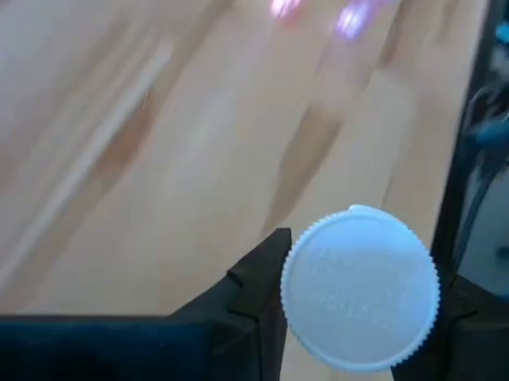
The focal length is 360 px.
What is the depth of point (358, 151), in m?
0.28
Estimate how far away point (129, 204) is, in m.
0.20
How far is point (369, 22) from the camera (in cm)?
31.2
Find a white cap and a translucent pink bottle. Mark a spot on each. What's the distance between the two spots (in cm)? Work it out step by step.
White cap: pixel (360, 297), depth ≈ 6.2 cm
Translucent pink bottle: pixel (356, 21), depth ≈ 30.5 cm
Difference across the image ≈ 16.2 cm
Depth difference = 30.5 − 6.2 = 24.3 cm
Distance = √(difference across the image² + depth difference²) = √(16.2² + 24.3²) = 29.2 cm
